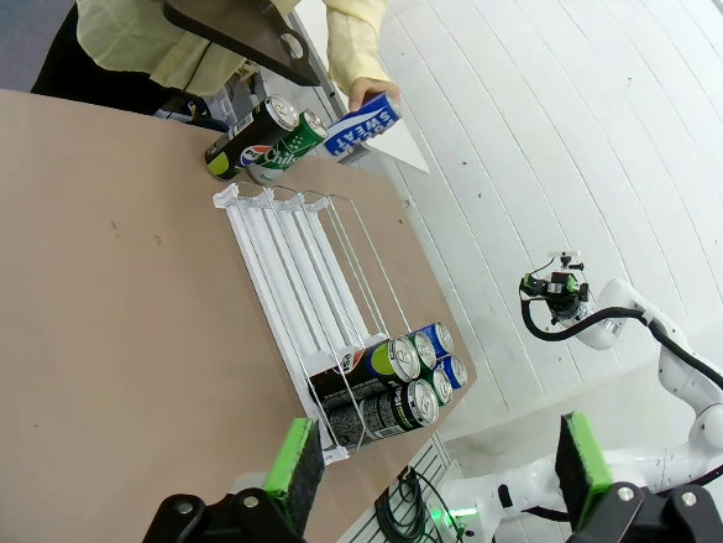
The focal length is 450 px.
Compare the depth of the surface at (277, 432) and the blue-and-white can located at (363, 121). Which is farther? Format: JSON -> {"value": "blue-and-white can located at (363, 121)"}
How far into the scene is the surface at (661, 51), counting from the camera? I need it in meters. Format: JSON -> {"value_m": 1.499}
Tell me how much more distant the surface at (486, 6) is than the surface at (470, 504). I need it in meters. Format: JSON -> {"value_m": 0.957}
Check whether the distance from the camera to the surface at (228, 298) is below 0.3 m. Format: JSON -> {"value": false}
